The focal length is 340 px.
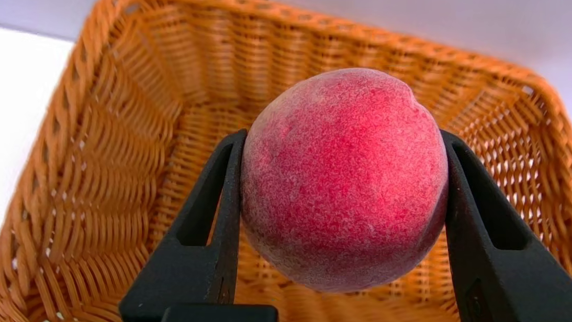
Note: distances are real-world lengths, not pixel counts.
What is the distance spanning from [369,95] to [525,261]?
57mm

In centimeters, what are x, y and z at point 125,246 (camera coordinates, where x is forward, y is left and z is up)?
(20.3, 9.3, -5.0)

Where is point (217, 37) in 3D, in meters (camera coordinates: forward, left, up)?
(0.211, 0.042, 0.076)

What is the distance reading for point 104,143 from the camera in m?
0.18

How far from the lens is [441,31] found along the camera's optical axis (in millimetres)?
209

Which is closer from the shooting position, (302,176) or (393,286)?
(302,176)

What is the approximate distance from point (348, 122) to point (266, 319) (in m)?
0.05

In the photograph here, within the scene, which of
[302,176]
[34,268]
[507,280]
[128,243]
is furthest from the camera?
[128,243]

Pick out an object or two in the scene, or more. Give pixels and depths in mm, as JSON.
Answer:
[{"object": "fuzzy pinkish-red peach", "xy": [344, 175], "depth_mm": 89}, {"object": "orange-tan wicker basket", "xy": [122, 122], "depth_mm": 198}]

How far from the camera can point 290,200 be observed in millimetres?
93

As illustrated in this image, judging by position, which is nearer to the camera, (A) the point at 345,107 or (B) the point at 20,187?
(A) the point at 345,107

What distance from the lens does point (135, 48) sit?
0.20 m

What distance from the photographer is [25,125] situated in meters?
0.24

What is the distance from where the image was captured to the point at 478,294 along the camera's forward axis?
78 mm

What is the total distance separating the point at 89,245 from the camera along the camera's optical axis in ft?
0.57

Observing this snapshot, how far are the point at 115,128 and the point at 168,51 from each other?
2.36 inches

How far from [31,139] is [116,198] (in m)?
0.10

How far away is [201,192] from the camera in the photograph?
0.325 feet
